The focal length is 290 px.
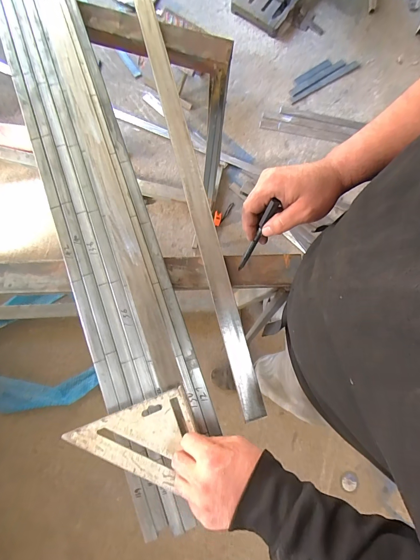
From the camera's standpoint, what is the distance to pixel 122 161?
1.761ft

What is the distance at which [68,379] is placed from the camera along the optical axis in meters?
1.270

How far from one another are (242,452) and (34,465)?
122.1 cm

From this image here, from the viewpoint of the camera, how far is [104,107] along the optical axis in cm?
56.1

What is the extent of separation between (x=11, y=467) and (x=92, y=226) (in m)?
1.196

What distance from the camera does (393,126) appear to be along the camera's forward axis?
346 millimetres

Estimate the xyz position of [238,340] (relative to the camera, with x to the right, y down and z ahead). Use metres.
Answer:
(0.050, 0.106, 0.517)

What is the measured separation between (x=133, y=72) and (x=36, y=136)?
1.219 meters

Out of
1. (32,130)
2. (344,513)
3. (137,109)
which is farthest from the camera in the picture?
(137,109)

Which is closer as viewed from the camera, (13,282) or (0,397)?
(13,282)

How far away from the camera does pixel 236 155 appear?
1.467 meters

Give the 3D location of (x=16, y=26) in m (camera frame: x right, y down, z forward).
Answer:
(-0.369, -0.484, 0.558)

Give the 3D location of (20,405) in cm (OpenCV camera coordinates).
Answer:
(-77.9, 51.8, 120.2)

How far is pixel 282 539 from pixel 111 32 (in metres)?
0.888

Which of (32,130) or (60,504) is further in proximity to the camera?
(60,504)

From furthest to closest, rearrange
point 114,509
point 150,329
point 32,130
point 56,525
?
point 114,509 > point 56,525 > point 32,130 > point 150,329

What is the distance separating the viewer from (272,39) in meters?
1.584

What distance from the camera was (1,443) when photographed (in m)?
1.205

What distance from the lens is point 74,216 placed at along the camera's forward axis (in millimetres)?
517

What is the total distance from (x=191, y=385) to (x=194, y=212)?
30.4cm

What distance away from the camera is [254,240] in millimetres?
422

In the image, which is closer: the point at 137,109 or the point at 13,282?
the point at 13,282

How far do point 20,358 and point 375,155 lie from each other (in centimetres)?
144.9
